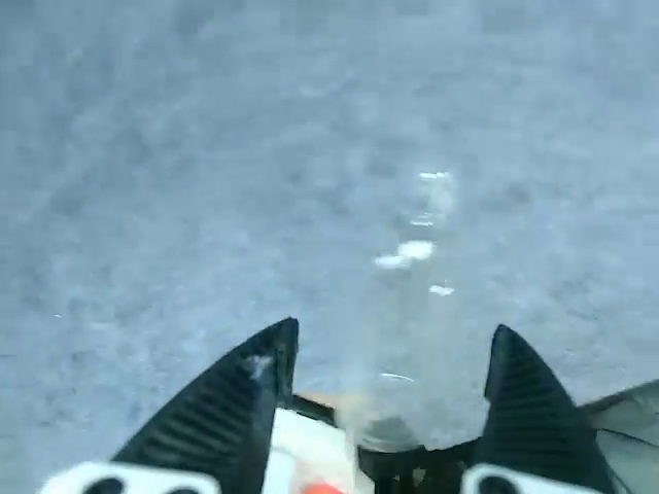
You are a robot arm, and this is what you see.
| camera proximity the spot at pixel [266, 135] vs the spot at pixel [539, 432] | the spot at pixel [539, 432] |
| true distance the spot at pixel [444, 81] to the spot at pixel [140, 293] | 15cm |
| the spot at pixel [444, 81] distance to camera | 14cm |
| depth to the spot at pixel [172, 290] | 20cm |
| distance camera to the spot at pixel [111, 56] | 15cm |
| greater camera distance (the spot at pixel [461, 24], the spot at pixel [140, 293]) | the spot at pixel [140, 293] |
